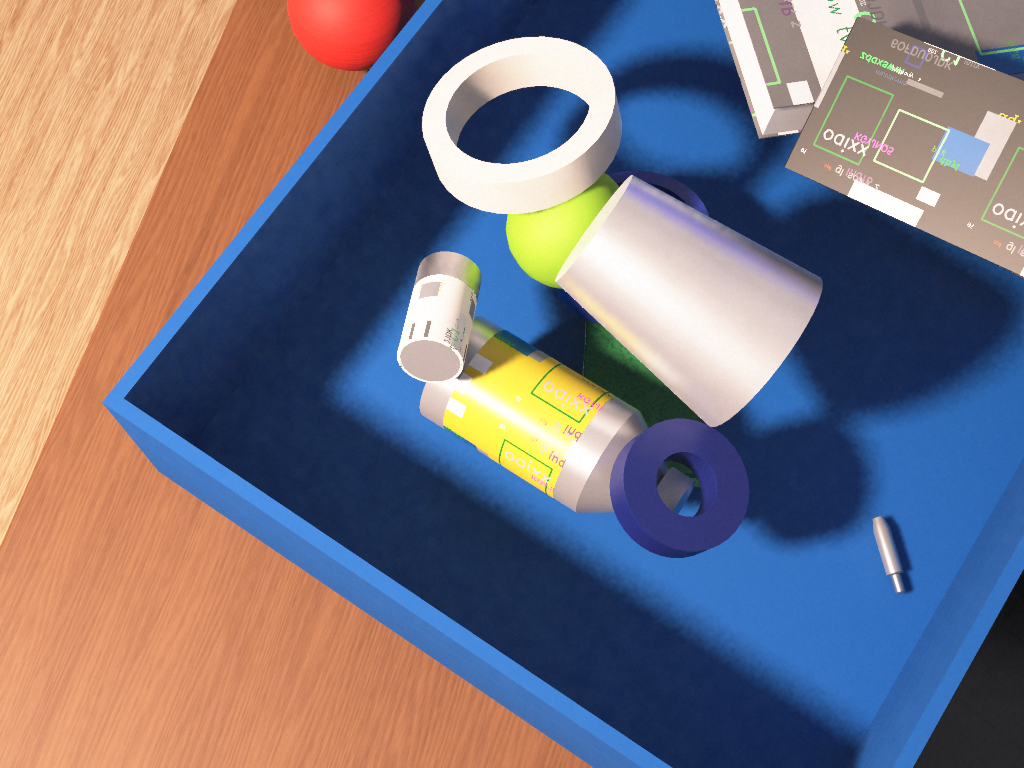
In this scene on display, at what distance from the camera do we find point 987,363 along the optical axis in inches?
32.30

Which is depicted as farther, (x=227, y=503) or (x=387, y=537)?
(x=387, y=537)

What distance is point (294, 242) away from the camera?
0.768m

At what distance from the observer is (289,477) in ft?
2.612

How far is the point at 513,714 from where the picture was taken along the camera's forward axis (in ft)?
2.488

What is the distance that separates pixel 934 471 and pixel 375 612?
315 millimetres

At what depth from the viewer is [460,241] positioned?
0.844 metres

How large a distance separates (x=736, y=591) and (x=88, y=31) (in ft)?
4.019

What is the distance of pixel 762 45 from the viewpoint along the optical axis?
75.4cm

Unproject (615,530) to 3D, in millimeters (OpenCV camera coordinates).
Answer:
(56, 80, 787)

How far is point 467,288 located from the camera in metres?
0.725

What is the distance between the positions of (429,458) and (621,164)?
213mm

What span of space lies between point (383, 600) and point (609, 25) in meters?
0.403

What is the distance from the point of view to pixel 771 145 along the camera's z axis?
2.840 feet

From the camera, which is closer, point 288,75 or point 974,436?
point 974,436

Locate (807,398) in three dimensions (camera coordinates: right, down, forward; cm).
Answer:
(16.6, 0.8, 81.3)

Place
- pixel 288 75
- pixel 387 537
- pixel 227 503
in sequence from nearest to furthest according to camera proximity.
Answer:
pixel 227 503
pixel 387 537
pixel 288 75

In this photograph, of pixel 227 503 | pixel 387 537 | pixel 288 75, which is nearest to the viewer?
pixel 227 503

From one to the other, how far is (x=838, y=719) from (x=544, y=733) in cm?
15.3

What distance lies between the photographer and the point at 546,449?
720 mm

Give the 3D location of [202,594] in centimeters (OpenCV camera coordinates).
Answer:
(-16.6, 11.3, 77.8)

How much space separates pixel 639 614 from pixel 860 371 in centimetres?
18.9
